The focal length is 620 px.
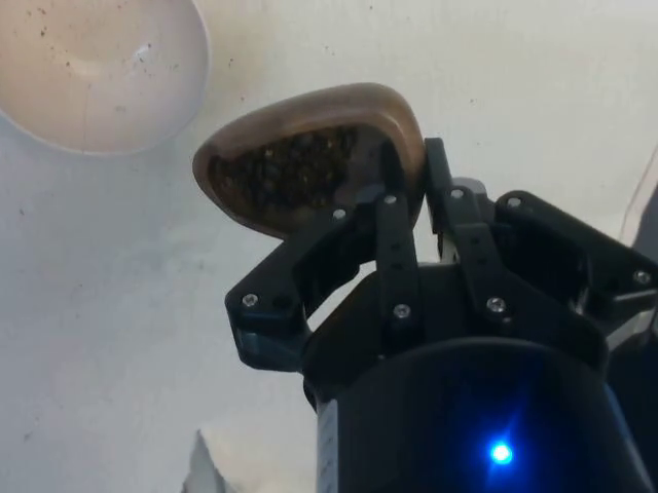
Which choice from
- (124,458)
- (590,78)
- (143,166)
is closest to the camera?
(143,166)

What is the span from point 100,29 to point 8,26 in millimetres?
48

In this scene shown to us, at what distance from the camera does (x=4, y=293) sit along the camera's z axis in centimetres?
46.7

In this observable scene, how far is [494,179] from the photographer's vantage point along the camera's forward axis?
52.1 centimetres

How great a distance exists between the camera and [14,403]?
54.0 centimetres

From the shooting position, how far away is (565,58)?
46.3 centimetres

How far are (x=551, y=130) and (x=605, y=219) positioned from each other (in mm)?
133

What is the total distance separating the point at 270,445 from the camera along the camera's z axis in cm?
68.0

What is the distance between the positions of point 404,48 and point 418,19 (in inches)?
0.82

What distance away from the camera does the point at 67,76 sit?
37.2 centimetres

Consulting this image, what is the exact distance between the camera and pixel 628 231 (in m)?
0.61

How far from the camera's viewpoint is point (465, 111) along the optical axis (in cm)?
47.1

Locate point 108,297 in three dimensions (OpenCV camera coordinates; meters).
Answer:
(-0.175, 0.031, 0.494)

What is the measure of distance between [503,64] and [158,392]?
1.336ft

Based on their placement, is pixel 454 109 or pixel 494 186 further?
pixel 494 186

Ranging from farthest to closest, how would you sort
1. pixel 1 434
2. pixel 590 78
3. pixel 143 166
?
pixel 1 434 > pixel 590 78 > pixel 143 166

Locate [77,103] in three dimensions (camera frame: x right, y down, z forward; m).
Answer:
(-0.151, -0.092, 0.375)

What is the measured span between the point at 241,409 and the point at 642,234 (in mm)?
430

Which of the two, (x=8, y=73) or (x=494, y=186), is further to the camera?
(x=494, y=186)

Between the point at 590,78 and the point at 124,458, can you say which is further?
the point at 124,458

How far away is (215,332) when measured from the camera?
550mm

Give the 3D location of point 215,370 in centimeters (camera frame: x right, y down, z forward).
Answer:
(-10.7, 10.5, 58.1)

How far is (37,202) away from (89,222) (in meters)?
0.04
